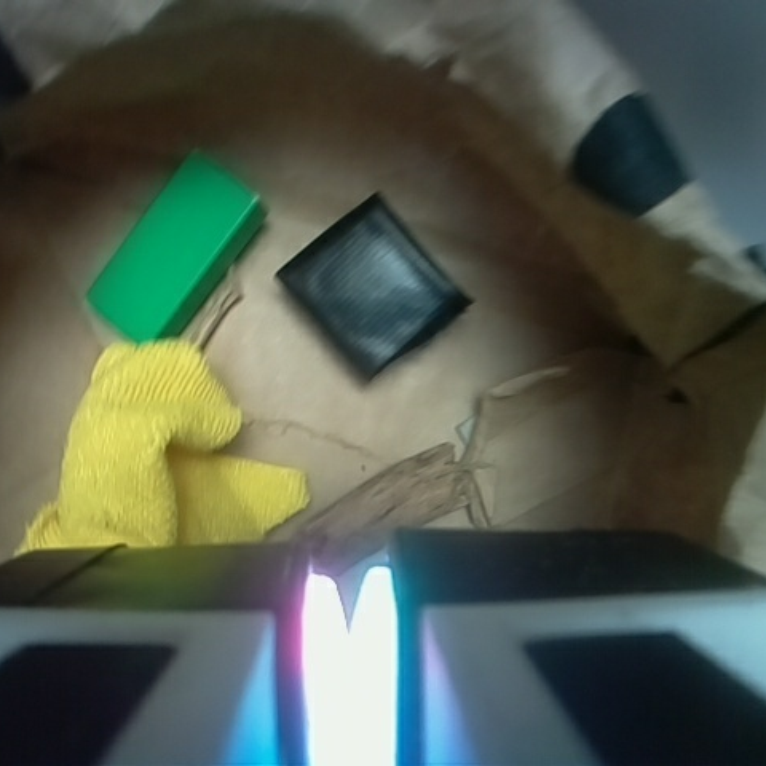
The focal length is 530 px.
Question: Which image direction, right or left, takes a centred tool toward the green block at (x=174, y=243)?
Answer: left

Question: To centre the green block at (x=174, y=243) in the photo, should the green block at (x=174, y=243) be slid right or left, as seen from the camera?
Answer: right

